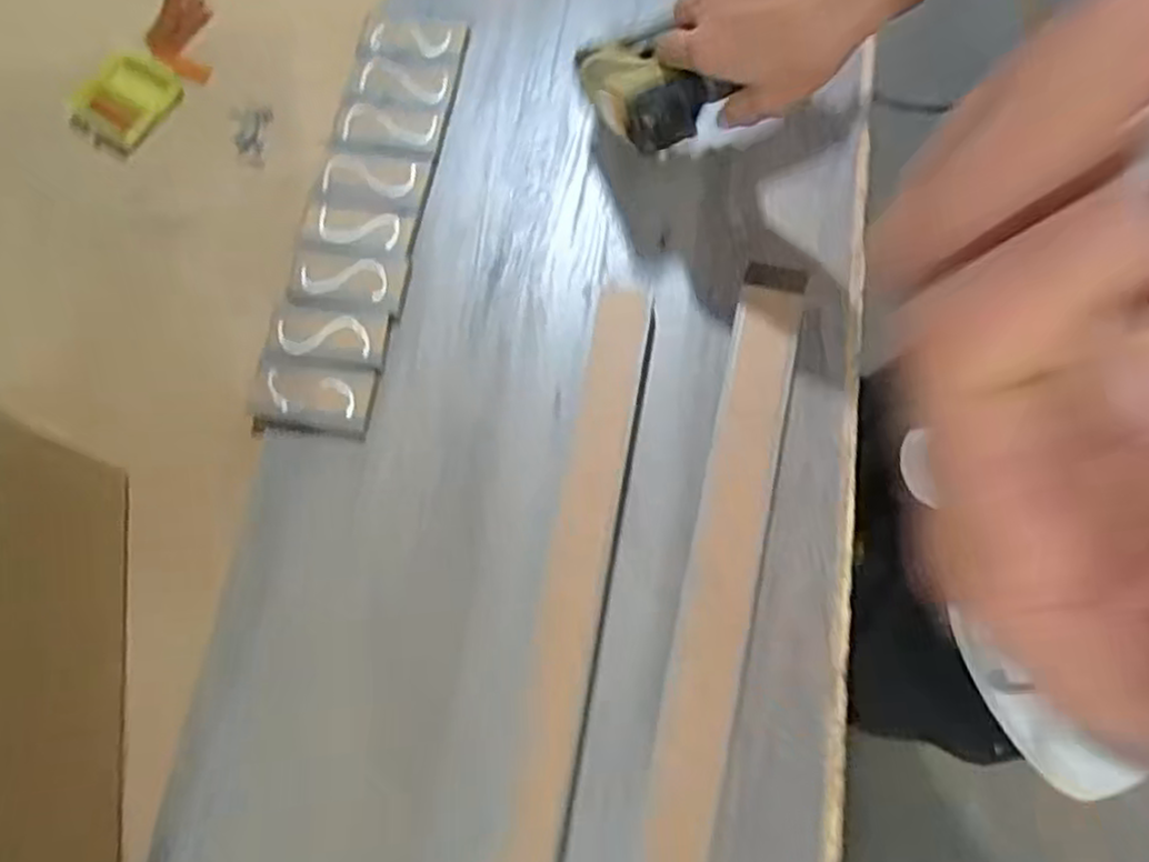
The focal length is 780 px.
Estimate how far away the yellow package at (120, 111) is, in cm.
60.3
